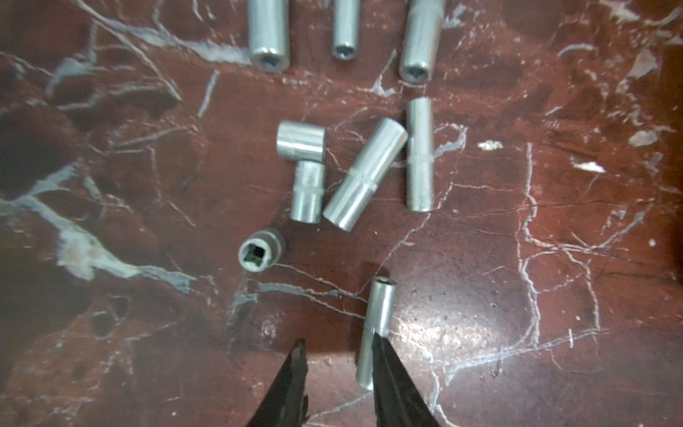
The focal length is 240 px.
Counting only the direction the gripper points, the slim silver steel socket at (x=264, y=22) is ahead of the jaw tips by 5.5 centimetres.
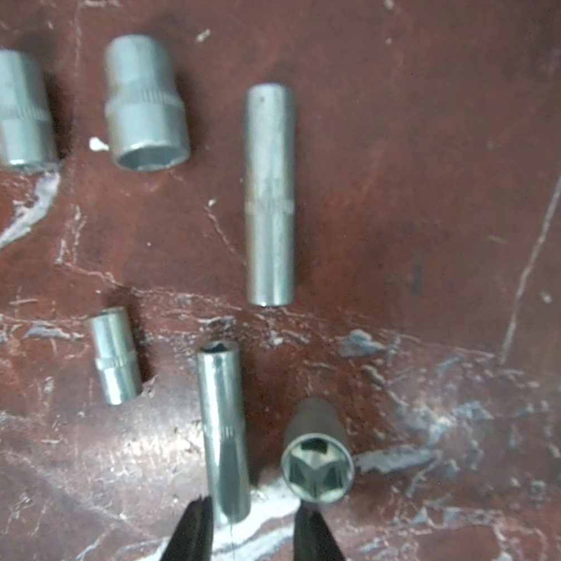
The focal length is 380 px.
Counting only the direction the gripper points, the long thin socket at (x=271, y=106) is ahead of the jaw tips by 3.1 centimetres.
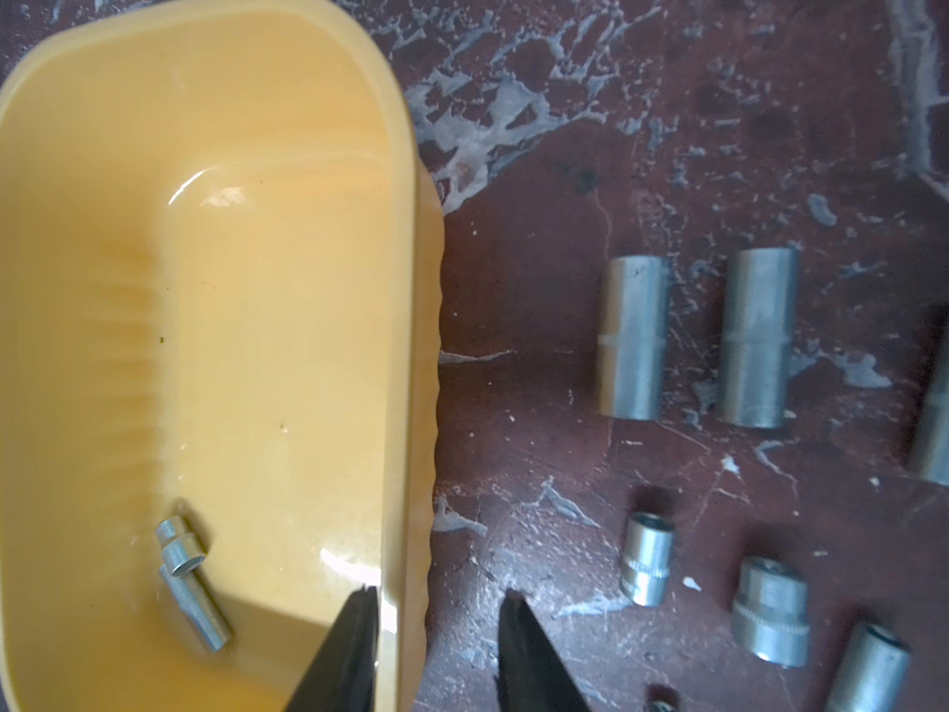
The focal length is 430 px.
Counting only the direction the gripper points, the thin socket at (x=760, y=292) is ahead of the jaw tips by 5.6 centimetres.
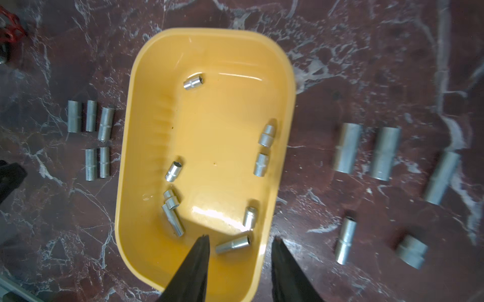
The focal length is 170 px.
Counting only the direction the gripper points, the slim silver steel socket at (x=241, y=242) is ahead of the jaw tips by 7.6 centimetres.
